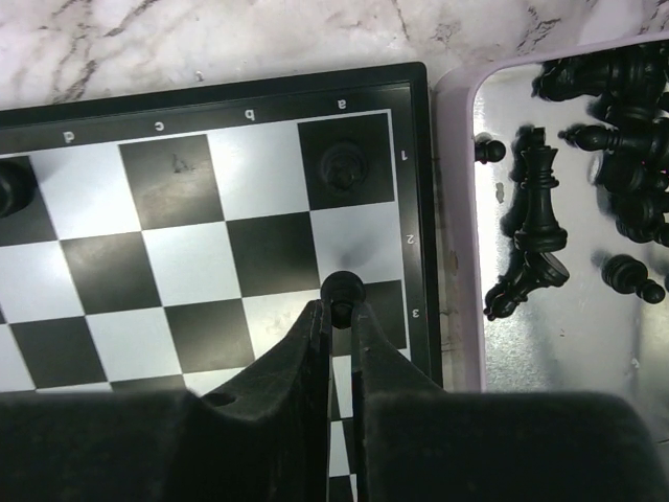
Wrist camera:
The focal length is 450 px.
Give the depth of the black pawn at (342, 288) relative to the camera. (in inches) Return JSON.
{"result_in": 6.1}
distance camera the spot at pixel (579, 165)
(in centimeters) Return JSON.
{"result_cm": 17.6}
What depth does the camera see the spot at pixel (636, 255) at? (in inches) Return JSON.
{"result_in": 7.4}
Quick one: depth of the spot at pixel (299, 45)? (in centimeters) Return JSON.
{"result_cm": 16.5}
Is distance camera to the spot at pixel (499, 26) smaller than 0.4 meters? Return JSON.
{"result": true}
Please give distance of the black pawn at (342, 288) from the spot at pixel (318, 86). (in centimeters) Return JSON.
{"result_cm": 6.9}
